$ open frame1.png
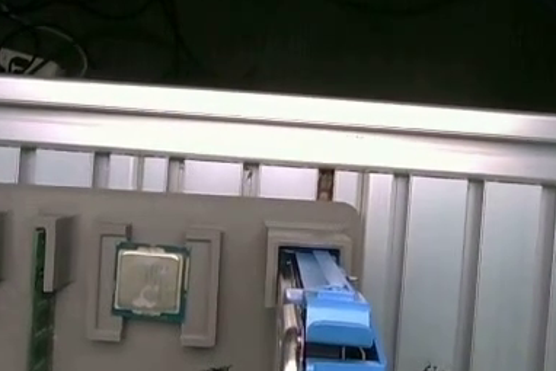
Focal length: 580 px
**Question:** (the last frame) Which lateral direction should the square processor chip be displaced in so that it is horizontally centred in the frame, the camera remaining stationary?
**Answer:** Right

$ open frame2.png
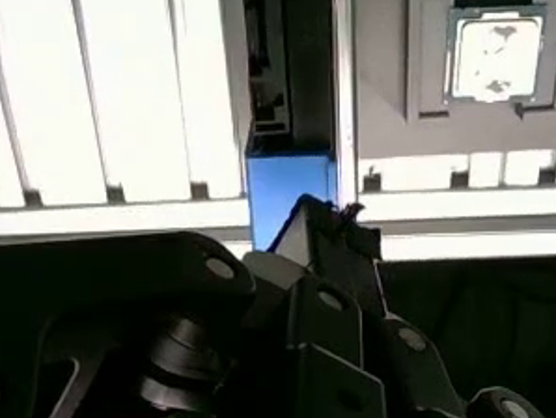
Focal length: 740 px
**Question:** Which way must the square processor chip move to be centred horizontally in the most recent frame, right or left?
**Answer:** Left

